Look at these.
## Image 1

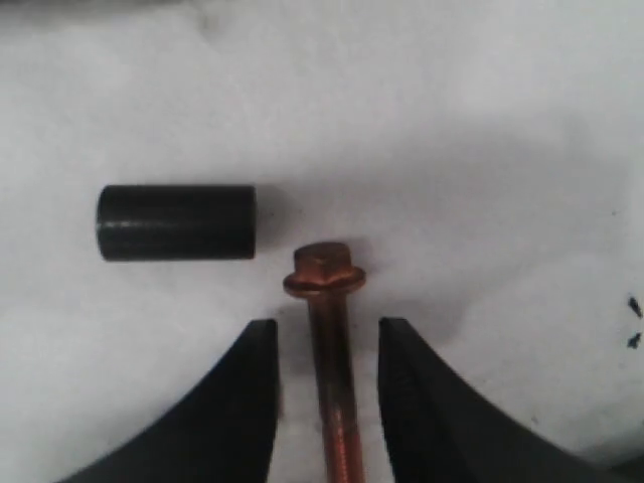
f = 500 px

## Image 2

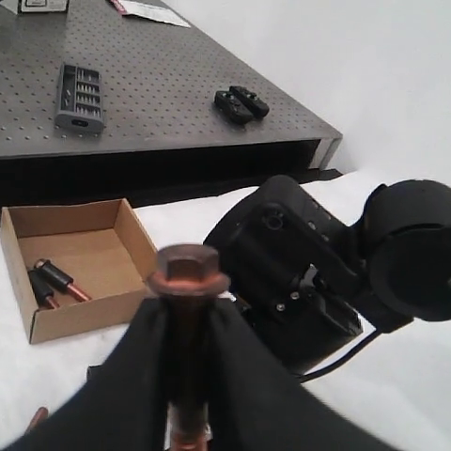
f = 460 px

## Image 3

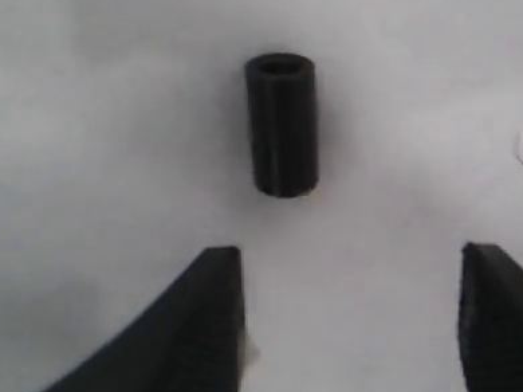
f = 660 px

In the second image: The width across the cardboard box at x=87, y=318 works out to 0.157 meters.
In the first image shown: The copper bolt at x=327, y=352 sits 0.132 meters from the camera.
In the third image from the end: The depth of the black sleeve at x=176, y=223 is 0.123 meters.
